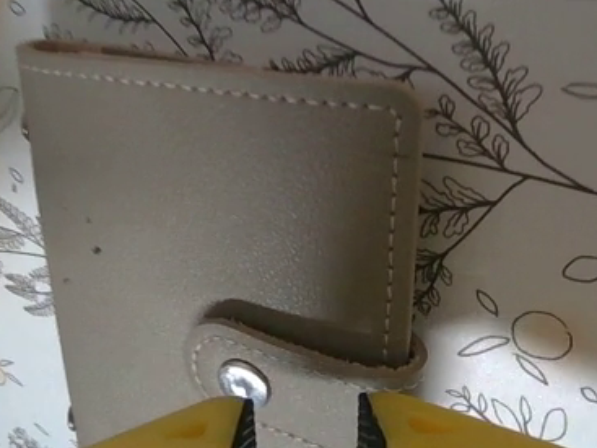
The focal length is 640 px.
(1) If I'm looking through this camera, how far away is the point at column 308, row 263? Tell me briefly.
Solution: It's 0.098 m away.
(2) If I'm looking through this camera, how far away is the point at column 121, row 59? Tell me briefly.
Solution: It's 0.101 m away.
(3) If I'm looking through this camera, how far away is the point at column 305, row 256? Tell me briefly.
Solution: It's 0.098 m away.
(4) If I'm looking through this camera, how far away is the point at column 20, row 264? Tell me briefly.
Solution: It's 0.164 m away.
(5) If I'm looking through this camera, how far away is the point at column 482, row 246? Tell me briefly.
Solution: It's 0.099 m away.
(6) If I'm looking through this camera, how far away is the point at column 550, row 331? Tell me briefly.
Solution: It's 0.099 m away.
